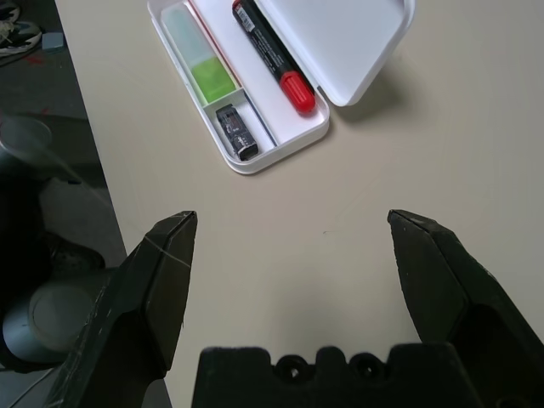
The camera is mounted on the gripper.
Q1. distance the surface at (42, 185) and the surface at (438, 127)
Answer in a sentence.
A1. The straight-line distance between the surface at (42, 185) and the surface at (438, 127) is 49.0 centimetres.

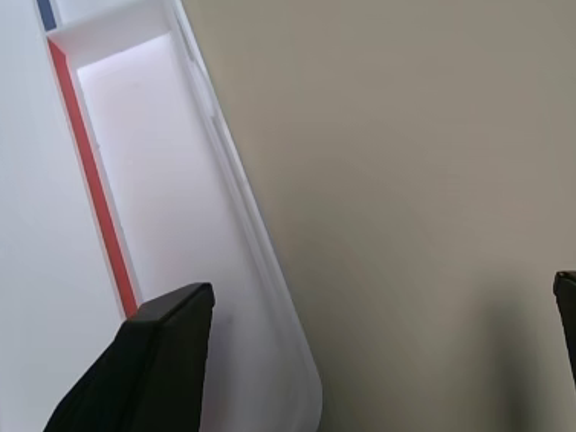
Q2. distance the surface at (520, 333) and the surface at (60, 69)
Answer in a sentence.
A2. The straight-line distance between the surface at (520, 333) and the surface at (60, 69) is 14.9 centimetres.

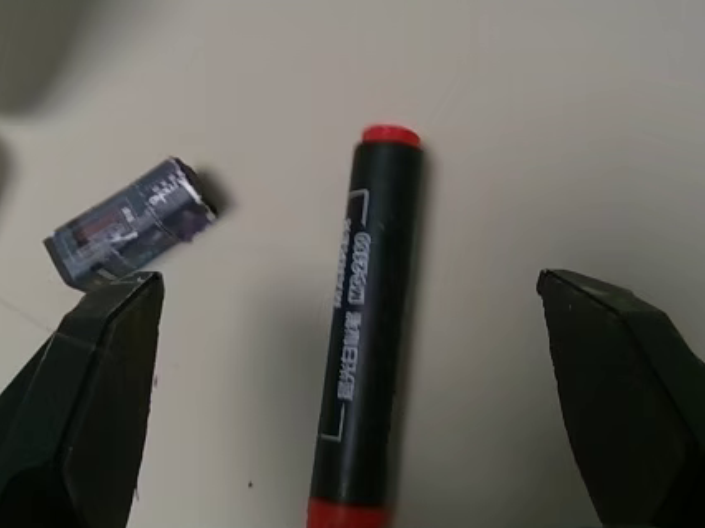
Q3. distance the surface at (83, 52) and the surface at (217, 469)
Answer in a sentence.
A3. The straight-line distance between the surface at (83, 52) and the surface at (217, 469) is 12.8 centimetres.

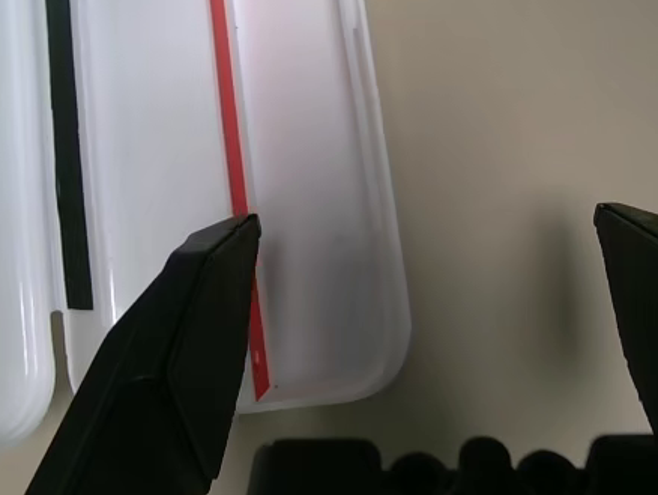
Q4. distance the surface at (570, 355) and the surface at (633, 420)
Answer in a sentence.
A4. The straight-line distance between the surface at (570, 355) and the surface at (633, 420) is 2.1 centimetres.

